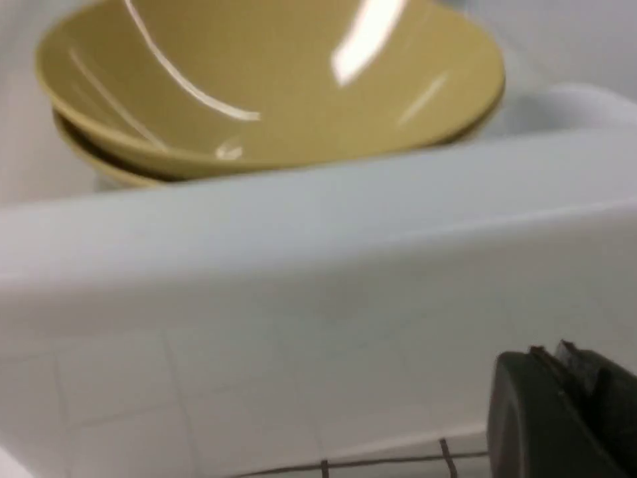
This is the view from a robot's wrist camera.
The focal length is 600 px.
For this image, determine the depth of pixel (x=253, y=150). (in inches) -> 14.5
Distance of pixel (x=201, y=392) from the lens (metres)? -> 0.166
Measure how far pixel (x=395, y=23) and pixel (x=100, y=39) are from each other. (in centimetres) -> 17.5
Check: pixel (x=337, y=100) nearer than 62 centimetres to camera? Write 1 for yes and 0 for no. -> 1
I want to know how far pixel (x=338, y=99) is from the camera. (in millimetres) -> 386
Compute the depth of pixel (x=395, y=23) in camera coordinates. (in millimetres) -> 377
